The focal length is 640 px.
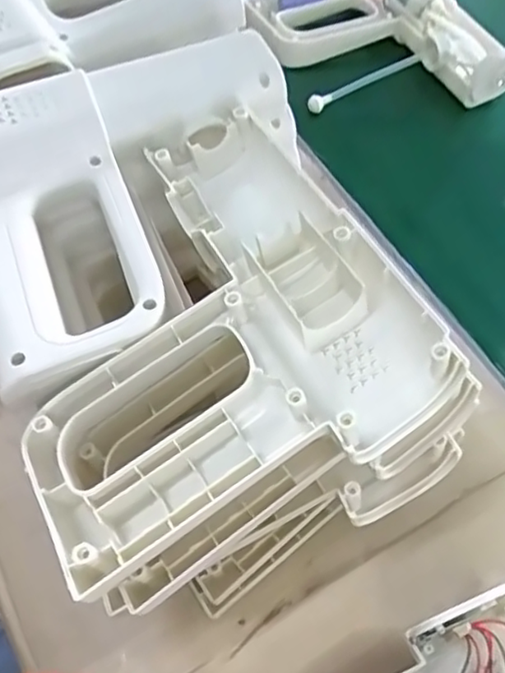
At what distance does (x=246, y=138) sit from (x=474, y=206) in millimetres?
435

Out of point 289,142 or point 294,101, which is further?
point 294,101

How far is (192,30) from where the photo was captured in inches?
16.38

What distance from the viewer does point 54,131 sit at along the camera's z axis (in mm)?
342

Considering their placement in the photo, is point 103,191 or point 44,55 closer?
point 103,191

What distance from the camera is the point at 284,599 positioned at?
356 mm

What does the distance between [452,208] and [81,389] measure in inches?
21.61

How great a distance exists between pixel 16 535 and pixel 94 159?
0.218 meters

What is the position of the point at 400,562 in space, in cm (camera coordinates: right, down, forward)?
(8.7, 13.3, 36.7)

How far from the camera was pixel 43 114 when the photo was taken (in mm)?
344

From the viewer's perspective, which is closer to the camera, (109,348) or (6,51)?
(109,348)

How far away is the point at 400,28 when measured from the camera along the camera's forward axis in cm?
62.8

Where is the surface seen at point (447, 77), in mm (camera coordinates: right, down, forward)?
(179, -237, 599)

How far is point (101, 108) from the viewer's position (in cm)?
35.4

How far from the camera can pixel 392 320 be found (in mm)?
301

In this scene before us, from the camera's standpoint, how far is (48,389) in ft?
0.936

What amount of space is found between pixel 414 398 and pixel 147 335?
0.402ft

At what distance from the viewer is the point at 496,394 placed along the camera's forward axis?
413 mm

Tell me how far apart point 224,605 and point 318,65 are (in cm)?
48.5

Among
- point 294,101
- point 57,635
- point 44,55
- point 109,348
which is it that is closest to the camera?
point 109,348

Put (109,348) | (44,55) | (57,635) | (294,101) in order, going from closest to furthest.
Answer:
(109,348) → (57,635) → (44,55) → (294,101)

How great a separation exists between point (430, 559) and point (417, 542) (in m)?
0.012

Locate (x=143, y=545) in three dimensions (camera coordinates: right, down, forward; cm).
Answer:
(-4.3, 8.3, 24.9)
